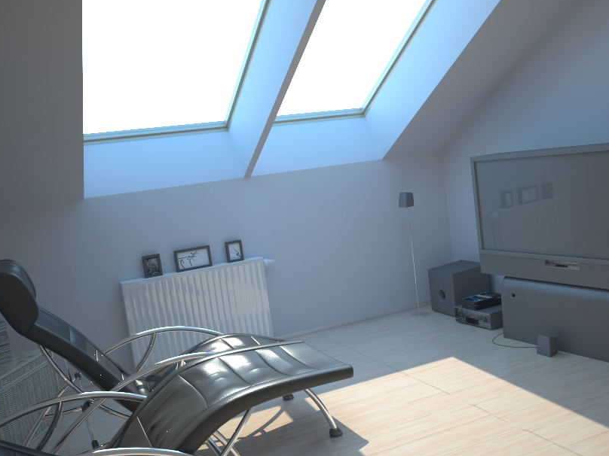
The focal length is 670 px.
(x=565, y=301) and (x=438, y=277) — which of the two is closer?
(x=565, y=301)

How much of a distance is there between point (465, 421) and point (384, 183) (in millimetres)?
3037

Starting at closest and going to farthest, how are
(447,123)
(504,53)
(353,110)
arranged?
(504,53) < (447,123) < (353,110)

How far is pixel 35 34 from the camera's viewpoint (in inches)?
141

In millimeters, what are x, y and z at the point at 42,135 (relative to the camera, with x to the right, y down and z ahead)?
(-1700, -604, 4423)

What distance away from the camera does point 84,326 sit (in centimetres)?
540

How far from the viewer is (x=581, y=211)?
14.6ft

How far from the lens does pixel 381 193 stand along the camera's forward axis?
6387 millimetres

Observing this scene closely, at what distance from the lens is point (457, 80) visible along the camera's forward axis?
539 cm

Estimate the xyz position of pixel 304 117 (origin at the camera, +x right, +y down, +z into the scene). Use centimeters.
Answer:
(1, -105, 633)

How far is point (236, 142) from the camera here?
5888mm

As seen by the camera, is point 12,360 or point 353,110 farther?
point 353,110

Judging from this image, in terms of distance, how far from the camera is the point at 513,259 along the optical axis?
507cm

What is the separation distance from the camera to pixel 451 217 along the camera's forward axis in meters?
6.65

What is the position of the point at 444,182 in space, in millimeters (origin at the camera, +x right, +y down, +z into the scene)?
(1400, -456, 6651)

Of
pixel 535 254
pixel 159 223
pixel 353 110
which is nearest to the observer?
pixel 535 254

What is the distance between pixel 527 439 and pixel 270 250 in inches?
121

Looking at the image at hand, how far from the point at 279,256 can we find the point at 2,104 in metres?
2.71

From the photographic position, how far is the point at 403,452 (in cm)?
349

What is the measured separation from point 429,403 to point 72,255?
119 inches

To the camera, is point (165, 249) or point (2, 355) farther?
point (165, 249)

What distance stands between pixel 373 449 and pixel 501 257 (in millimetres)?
2214

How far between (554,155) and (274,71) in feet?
6.71
